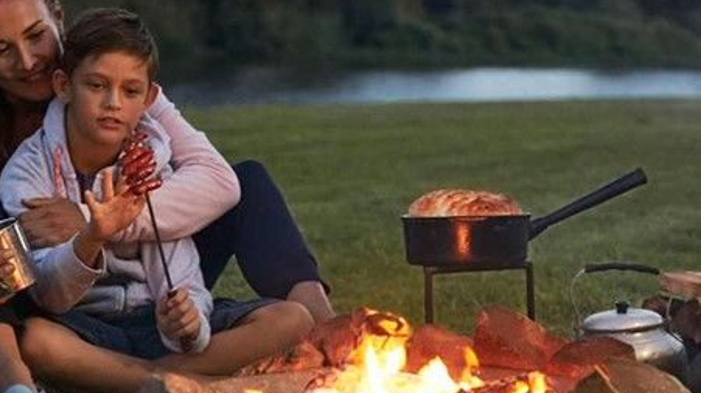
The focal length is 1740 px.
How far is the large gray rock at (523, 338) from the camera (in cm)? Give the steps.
Edges: (473, 341), (563, 342)
True span ≈ 23.9 cm
Span in pixels = √((563 - 473)² + (342 - 341)²) = 90 px
Depth = focal length · true span / span in pixels = 1740 · 23.9 / 90 = 462.1 cm
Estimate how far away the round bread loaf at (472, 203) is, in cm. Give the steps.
Edges: (407, 210), (522, 210)
True span ≈ 33.6 cm
Span in pixels = 522 - 407 = 115 px
Depth = focal length · true span / span in pixels = 1740 · 33.6 / 115 = 508.4 cm
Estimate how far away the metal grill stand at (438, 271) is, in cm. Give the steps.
Edges: (423, 294), (535, 290)
True span ≈ 33.0 cm
Span in pixels = √((535 - 423)² + (294 - 290)²) = 112 px
Depth = focal length · true span / span in pixels = 1740 · 33.0 / 112 = 512.7 cm
